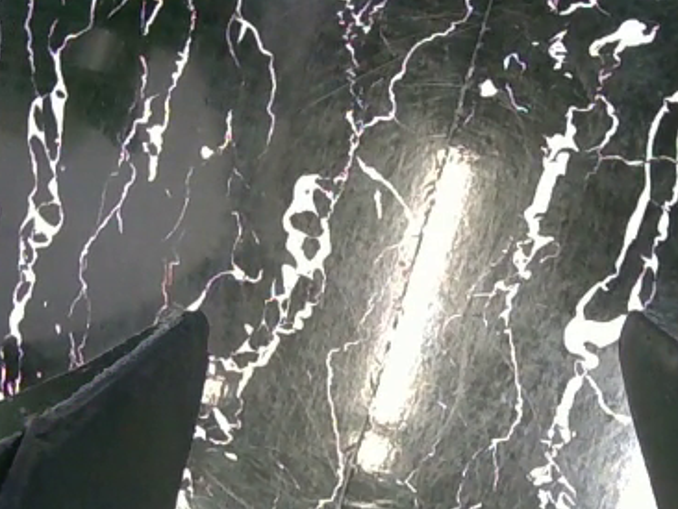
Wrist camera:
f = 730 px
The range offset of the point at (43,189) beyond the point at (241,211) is 6cm.
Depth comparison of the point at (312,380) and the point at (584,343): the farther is the point at (312,380).
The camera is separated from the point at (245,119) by 33cm.
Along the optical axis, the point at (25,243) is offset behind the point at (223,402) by 6cm.
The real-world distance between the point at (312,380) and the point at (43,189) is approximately 18cm.
